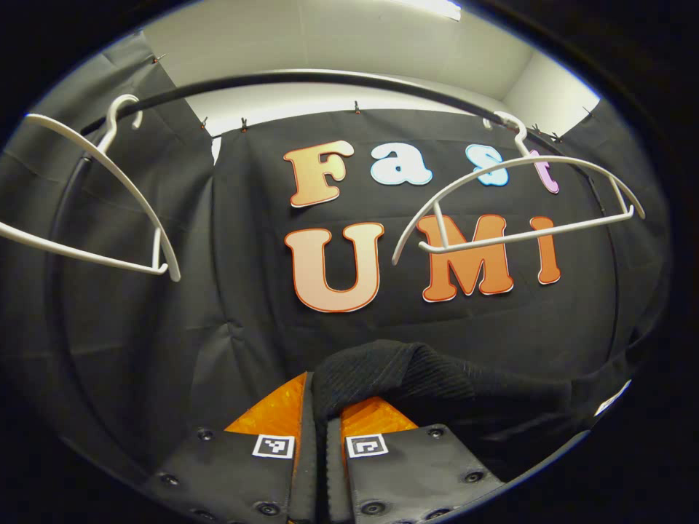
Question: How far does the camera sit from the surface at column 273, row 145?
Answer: About 88.2 centimeters.

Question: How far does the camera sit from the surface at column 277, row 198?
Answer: About 82.3 centimeters.

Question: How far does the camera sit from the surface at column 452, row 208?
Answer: About 76.8 centimeters.

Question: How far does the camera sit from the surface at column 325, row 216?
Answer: About 79.3 centimeters.

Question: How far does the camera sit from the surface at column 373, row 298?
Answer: About 71.1 centimeters.

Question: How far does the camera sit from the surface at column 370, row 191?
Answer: About 80.3 centimeters.

